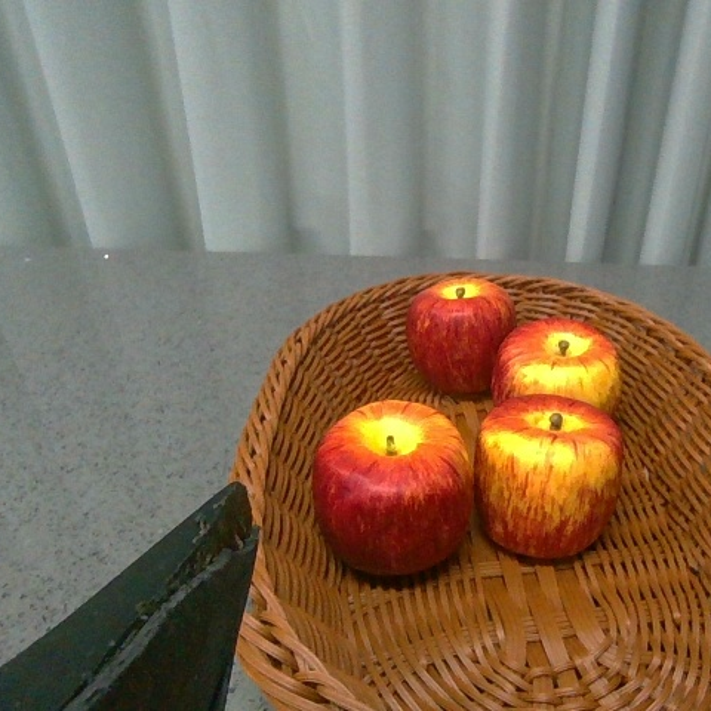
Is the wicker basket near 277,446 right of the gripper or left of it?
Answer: left
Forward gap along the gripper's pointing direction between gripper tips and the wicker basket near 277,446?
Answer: 13.5 cm
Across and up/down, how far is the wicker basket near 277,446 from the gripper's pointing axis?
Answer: left: 7.9 cm / down: 9.6 cm
